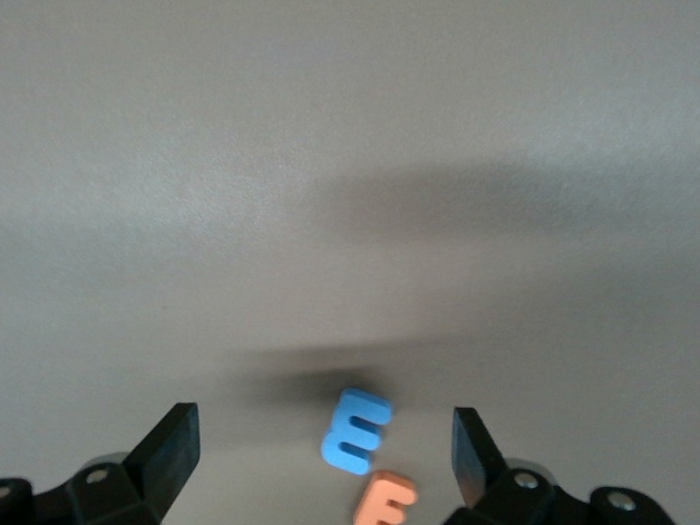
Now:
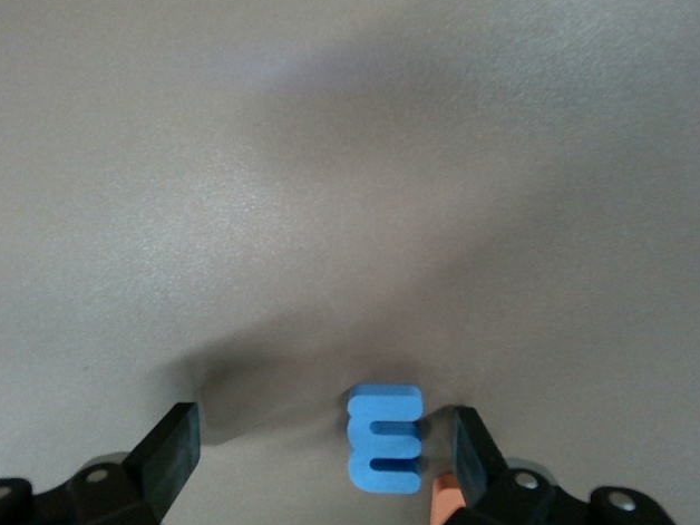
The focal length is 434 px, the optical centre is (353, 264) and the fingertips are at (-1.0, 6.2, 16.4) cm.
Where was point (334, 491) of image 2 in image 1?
[306, 455]
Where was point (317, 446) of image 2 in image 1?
[306, 417]
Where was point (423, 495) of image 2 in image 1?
[363, 479]
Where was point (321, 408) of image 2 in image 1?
[319, 394]
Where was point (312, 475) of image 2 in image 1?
[294, 438]
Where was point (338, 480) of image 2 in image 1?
[311, 449]
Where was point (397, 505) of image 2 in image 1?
[344, 480]
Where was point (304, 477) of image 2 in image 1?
[287, 438]
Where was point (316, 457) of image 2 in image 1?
[302, 424]
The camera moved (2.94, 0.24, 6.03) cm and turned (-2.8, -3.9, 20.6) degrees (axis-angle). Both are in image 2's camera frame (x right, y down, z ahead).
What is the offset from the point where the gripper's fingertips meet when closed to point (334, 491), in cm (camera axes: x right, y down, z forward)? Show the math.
Same point in image 1: (306, 455)
Lens distortion: small
Without the rotation = (306, 455) rotated by (2.8, 3.9, -20.6) degrees = (401, 430)
Disparity in x = 401 - 334 = 67 px
Pixels from centre = 401 - 353 = 48 px
Depth = (focal length × move right - pixels from centre × move ahead) / disparity = (434 × 2.94 - 48 × 6.03) / 67 = (1275.96 - 289.44) / 67 = 986.52 / 67 = 14.7 cm
Right of the camera = (x - centre x) × depth / focal length = (334 - 353) × 14.7 / 434 = -0.6 cm
Down from the camera = (y - centre y) × depth / focal length = (491 - 264) × 14.7 / 434 = 7.7 cm
From the fingertips = (right, down, depth) - fingertips = (-0.6, 7.7, 14.7) - (-1.0, 6.2, 16.4) = (0.4, 1.5, -1.7) cm
Is that point where the fingertips would close? maybe
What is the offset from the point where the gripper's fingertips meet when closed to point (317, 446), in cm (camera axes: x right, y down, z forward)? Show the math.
Same point in image 1: (306, 417)
Lens distortion: small
Without the rotation = (306, 417) rotated by (2.8, 3.9, -20.6) degrees = (388, 395)
Disparity in x = 388 - 317 = 71 px
Pixels from centre = 388 - 353 = 35 px
Depth = (focal length × move right - pixels from centre × move ahead) / disparity = (434 × 2.94 - 35 × 6.03) / 71 = (1275.96 - 211.05) / 71 = 1064.91 / 71 = 15.0 cm
Right of the camera = (x - centre x) × depth / focal length = (317 - 353) × 15.0 / 434 = -1.2 cm
Down from the camera = (y - centre y) × depth / focal length = (446 - 264) × 15.0 / 434 = 6.3 cm
From the fingertips = (right, down, depth) - fingertips = (-1.2, 6.3, 15.0) - (-1.0, 6.2, 16.4) = (-0.2, 0.1, -1.4) cm
Is that point where the fingertips would close? yes
